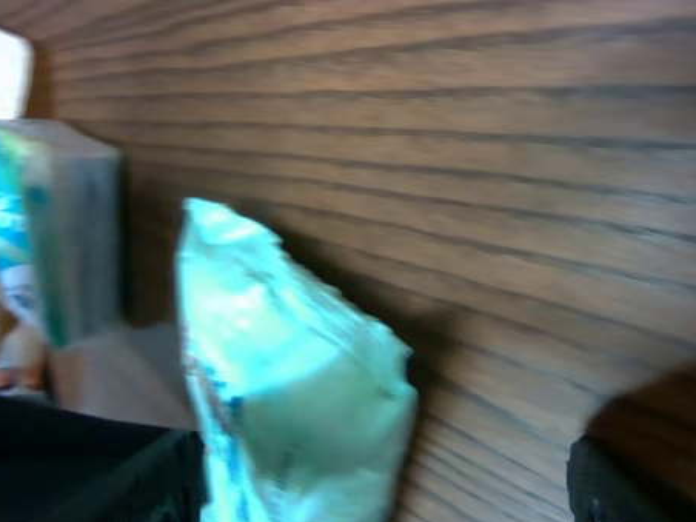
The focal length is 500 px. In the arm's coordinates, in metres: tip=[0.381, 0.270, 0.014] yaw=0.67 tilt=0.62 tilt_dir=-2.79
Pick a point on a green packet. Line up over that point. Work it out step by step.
Green packet: pixel (302, 391)
Where the gripper would land: (454, 409)
Gap right in the image ~ -0.024 m
Gap up in the image ~ 0.007 m
Image right, in the arm's axes = (cos(yaw), sin(yaw)) = (cos(0.67), sin(0.67)) = (0.784, 0.621)
Image up, in the arm's axes = (-sin(yaw), cos(yaw)) = (-0.621, 0.784)
Move = gap right * image right + gap up * image up = -0.024 * (0.784, 0.621) + 0.007 * (-0.621, 0.784) = (-0.023, -0.009) m
Target = tip + move = (0.381, 0.270) + (-0.023, -0.009) = (0.358, 0.261) m
Distance to move = sqrt((-0.023)**2 + (-0.009)**2) = 0.025 m
Already lined up (within 0.02 m)? 0.025 >= 0.02, so no
